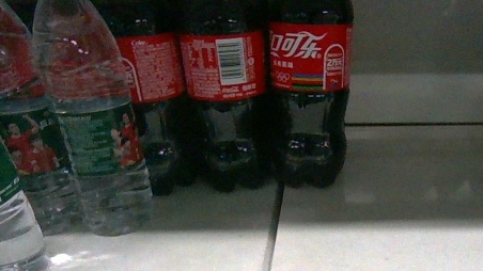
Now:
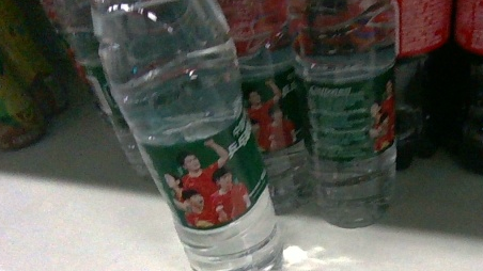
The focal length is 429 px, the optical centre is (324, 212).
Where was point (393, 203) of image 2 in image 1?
[153, 216]
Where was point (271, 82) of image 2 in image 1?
[28, 116]
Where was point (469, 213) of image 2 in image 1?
[213, 216]
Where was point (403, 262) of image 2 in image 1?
[154, 252]
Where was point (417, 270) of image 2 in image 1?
[164, 255]
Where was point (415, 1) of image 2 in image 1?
[146, 63]
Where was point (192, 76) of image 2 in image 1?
out of view
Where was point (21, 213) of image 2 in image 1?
out of view
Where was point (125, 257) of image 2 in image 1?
out of view
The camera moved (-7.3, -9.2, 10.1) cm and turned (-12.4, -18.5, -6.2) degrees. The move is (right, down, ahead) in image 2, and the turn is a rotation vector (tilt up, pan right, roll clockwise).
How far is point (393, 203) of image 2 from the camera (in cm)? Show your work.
Match in image 1: (153, 216)
Lens distortion: small
Without the rotation = (153, 216) rotated by (12.4, 18.5, 6.2) degrees = (303, 114)
Parallax in x = 303 - 393 = -90 px
Pixels from centre = 303 - 324 = -21 px
Depth = (focal length * move right - pixels from centre * move ahead) / parallax = (429 * (-7.3) - (-21) * 10.1) / (-90) = (-3131.7 - (-212.1)) / (-90) = -2919.6 / (-90) = 32.4 cm
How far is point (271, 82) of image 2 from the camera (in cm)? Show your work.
Match in image 1: (28, 116)
Lens distortion: small
Without the rotation = (28, 116) rotated by (12.4, 18.5, 6.2) degrees = (202, 11)
Parallax in y = 11 - 82 = -71 px
Pixels from centre = 11 - 212 = -201 px
Depth = (focal length * move down - pixels from centre * move ahead) / parallax = (429 * (-9.2) - (-201) * 10.1) / (-71) = (-3946.8 - (-2030.1)) / (-71) = -1916.7 / (-71) = 27.0 cm
